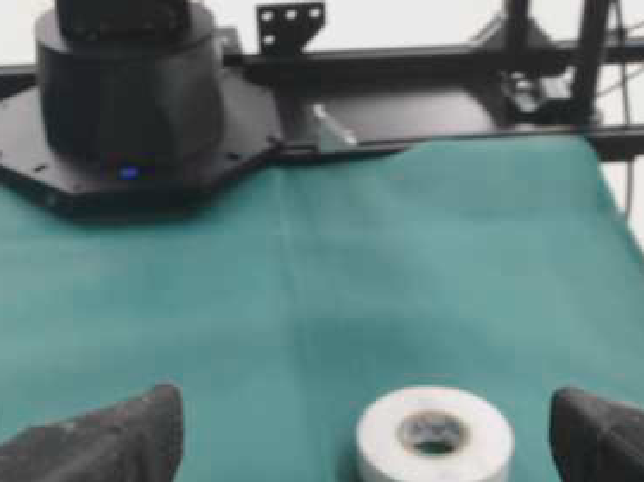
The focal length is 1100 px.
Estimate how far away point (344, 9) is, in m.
2.665
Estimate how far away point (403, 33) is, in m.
2.556
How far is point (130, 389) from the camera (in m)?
0.589
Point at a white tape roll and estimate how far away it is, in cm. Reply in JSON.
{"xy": [435, 446], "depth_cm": 56.0}
